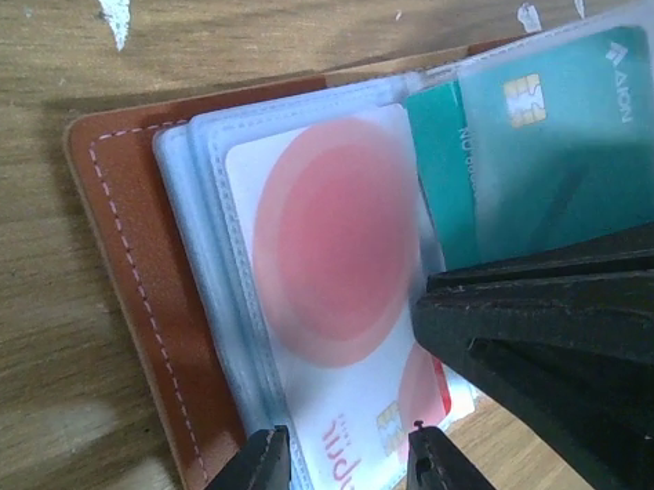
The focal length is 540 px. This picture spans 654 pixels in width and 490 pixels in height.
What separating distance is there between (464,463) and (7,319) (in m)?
0.074

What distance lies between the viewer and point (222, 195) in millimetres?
97

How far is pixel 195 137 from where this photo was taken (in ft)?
0.308

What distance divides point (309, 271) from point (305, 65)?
0.046 meters

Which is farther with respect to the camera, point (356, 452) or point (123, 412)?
point (356, 452)

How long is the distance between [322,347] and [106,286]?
0.044 metres

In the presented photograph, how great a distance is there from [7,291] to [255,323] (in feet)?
0.135

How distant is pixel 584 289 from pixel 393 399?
0.052m

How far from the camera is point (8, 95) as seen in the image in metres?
0.086

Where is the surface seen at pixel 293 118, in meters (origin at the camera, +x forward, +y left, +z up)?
(0.107, 0.007, 0.025)

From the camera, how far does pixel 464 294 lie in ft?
0.421

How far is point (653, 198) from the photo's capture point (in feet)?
0.450

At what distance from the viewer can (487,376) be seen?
128 mm

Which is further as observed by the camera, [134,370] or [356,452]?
[356,452]

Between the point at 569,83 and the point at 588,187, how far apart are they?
0.087 feet

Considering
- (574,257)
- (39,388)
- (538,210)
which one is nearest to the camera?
(39,388)

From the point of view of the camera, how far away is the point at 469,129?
5.31 inches

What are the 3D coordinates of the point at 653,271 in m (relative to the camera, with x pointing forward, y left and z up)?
(0.105, -0.065, -0.005)

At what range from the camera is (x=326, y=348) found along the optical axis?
114mm

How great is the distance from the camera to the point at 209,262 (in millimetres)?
97

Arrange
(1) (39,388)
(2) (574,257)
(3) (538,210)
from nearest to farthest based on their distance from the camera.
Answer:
(1) (39,388)
(2) (574,257)
(3) (538,210)

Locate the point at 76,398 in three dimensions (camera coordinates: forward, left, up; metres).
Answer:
(0.093, 0.043, -0.026)

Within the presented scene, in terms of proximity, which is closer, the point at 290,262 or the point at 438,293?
the point at 290,262
